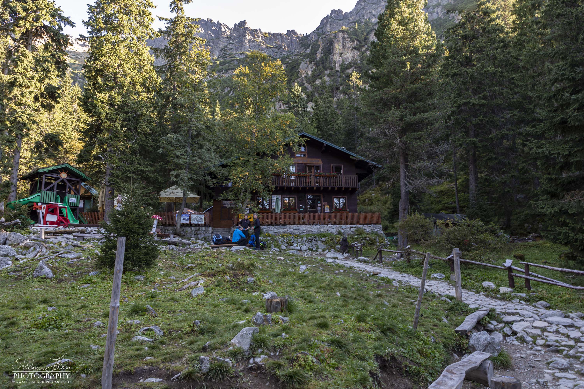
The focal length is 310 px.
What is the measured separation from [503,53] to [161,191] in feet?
104

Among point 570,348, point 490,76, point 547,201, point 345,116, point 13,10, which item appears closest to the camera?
point 570,348

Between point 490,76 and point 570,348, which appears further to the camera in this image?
point 490,76

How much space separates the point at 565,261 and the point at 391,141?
41.9 ft

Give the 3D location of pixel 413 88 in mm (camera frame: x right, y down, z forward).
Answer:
(8757, -7676, 22312)

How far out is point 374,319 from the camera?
21.5 ft

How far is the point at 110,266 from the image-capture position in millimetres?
9219

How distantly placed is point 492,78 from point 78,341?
32688mm

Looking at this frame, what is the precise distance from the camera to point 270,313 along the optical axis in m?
6.22

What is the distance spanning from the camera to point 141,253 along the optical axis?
9.26 metres

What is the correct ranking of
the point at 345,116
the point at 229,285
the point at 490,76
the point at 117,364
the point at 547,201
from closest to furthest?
the point at 117,364 < the point at 229,285 < the point at 547,201 < the point at 490,76 < the point at 345,116

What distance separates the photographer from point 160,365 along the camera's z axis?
4.27 meters

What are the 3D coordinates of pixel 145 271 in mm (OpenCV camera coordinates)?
(-4480, 2351, 9445)

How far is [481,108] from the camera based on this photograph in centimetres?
2636

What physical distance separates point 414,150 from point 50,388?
23.6 m

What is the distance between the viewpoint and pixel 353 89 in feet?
228

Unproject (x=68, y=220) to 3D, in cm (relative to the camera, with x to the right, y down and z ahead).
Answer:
(-1549, 179, 2147)

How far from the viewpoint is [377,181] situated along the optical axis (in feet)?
155

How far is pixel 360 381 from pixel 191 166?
75.2 feet

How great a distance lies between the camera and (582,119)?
481 inches

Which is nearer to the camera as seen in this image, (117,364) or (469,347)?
(117,364)

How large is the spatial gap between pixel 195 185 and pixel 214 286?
68.4 ft

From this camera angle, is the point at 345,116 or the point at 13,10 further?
the point at 345,116
